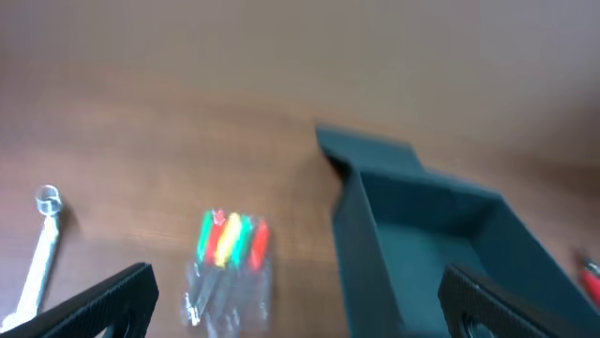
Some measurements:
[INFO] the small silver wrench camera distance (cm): 27
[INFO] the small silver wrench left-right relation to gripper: left
